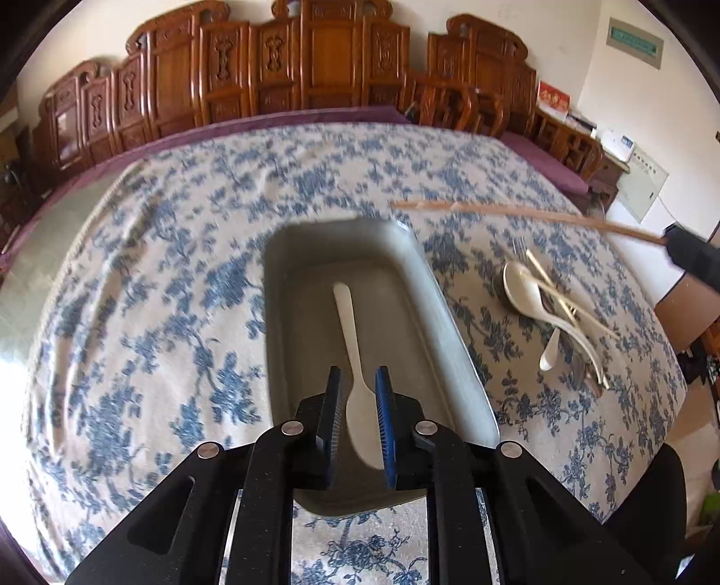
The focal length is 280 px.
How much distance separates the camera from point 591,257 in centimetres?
34.5

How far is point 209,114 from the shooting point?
860 millimetres

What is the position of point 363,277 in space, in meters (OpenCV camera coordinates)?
(0.004, -0.027, 0.260)

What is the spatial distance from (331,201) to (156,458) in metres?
0.336

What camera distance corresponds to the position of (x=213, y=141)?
470 millimetres

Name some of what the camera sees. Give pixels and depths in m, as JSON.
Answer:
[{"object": "grey tray", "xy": [432, 306], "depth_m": 0.204}]

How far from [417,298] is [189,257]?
24.5cm

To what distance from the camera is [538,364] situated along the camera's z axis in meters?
0.222

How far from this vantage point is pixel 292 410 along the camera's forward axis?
18.4cm

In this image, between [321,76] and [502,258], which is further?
[321,76]

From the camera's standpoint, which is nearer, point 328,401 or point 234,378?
point 328,401

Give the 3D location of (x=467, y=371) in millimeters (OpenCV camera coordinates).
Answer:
(68, 41, 163)

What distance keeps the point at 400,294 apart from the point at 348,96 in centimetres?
116.3

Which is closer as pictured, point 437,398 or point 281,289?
point 437,398

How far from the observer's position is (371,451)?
166 mm

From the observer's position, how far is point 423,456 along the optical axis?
0.237ft

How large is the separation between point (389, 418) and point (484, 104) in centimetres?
102.9

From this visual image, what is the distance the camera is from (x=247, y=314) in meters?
0.229
